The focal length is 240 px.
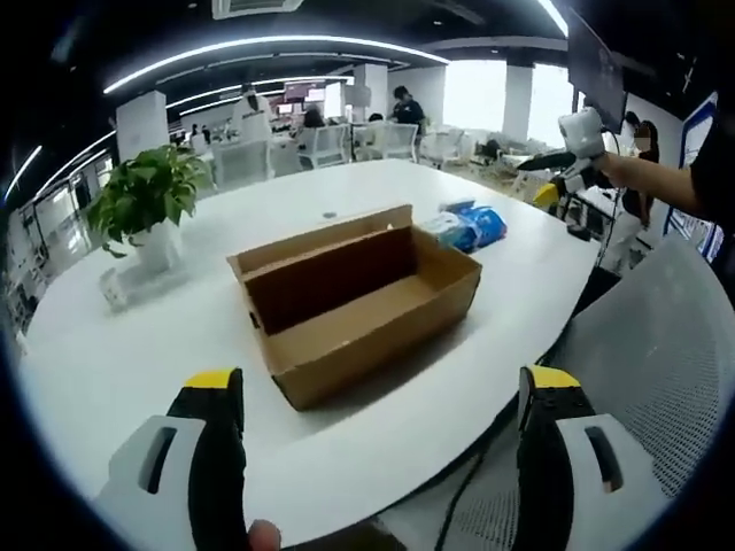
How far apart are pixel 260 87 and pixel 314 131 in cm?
419.0

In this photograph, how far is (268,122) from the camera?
7.286 feet

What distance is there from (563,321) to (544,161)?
28.3cm

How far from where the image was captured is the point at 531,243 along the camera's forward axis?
1.810ft

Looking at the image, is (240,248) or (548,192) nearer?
(548,192)

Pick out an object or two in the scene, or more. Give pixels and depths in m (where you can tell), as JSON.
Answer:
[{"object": "brown shoe box", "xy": [356, 299], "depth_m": 0.388}, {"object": "white pot", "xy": [159, 247]}, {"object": "grey mesh chair", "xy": [655, 344]}, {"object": "blue soft pack", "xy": [471, 227], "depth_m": 0.487}, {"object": "big white worktop", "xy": [138, 356]}]

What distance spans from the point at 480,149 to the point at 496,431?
499.3 centimetres

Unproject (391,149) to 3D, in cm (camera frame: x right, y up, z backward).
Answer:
(16.9, 155.1, -298.1)

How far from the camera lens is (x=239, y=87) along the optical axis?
4.138 m

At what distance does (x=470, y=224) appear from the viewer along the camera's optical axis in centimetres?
49.5

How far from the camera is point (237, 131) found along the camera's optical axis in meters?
2.150

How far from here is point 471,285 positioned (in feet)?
1.037

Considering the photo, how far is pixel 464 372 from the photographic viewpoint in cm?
27.9

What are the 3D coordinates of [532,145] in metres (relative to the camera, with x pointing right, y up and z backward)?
(3.018, 2.379, -3.639)

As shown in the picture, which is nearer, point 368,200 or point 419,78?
point 368,200

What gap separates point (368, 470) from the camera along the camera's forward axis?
182 mm

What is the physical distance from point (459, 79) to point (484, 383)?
6260 mm

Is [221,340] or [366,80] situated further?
[366,80]
